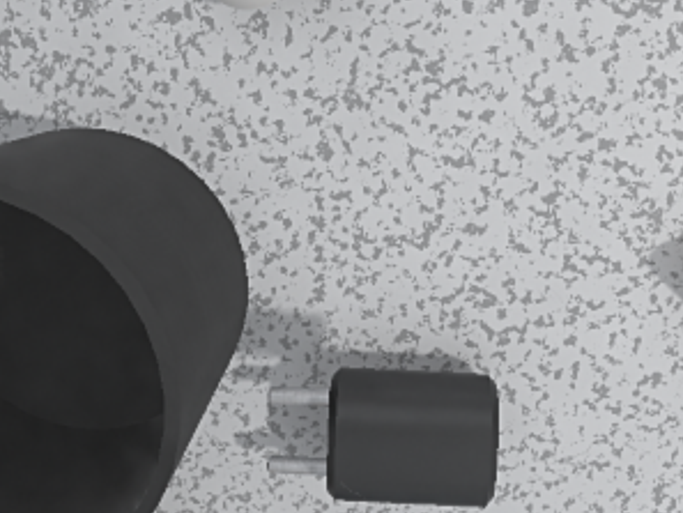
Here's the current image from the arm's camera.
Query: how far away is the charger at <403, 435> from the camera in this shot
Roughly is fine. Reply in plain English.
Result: About 0.22 metres from the camera.
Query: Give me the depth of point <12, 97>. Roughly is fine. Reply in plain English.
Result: Estimated at 0.23 metres.
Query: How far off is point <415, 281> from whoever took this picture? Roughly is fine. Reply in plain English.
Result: Looks like 0.23 metres.
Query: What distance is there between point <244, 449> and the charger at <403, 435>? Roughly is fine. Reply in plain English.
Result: Roughly 0.05 metres.
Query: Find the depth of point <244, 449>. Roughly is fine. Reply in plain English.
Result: Approximately 0.25 metres.
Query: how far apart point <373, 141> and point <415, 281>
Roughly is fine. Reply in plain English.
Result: The distance is about 0.04 metres.
